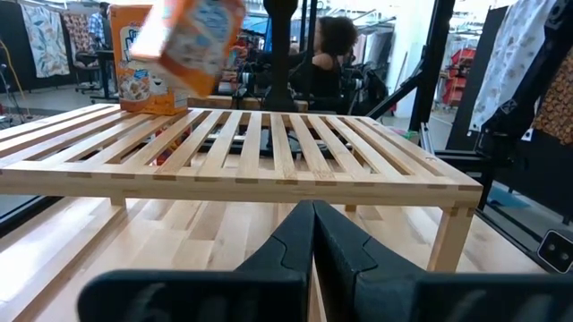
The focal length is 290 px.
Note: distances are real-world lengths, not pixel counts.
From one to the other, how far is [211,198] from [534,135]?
315.9 centimetres

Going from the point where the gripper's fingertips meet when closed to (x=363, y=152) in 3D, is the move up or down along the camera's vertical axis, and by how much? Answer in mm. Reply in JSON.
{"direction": "up", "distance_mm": 29}

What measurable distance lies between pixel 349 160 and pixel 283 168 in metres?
0.063

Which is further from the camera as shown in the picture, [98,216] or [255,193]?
[98,216]

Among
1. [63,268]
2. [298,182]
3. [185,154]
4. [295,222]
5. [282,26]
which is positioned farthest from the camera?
[282,26]

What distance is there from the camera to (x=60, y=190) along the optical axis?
190 millimetres

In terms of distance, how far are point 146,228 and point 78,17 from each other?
5.532 metres

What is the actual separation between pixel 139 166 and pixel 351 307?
0.606 ft

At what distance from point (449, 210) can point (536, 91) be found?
68.5 cm

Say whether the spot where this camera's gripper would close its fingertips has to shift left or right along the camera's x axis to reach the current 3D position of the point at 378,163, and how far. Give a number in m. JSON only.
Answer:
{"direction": "right", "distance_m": 0.066}

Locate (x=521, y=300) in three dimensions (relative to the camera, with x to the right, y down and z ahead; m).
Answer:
(0.029, 0.017, 0.036)

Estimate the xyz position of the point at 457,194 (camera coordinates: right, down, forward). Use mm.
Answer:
(127, 23, 216)

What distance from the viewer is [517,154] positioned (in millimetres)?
797

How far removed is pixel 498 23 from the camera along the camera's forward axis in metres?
3.058

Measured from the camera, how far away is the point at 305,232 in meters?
0.076

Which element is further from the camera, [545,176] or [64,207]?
[545,176]

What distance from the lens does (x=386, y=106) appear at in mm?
735

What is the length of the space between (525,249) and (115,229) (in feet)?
1.982

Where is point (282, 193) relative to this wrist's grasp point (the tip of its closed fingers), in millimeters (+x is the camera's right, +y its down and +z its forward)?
(-14, 2, 94)

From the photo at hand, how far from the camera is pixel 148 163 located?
8.27 inches

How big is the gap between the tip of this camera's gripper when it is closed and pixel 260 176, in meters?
0.096

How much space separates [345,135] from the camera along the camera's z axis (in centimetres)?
32.5

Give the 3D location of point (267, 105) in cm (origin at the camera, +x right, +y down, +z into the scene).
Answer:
(-5.2, -14.0, 70.6)

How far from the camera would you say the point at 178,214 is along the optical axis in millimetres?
471

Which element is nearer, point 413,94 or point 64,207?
point 64,207

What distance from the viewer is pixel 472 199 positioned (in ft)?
0.718

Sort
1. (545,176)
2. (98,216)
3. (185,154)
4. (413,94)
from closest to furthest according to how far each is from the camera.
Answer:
(185,154) < (98,216) < (413,94) < (545,176)
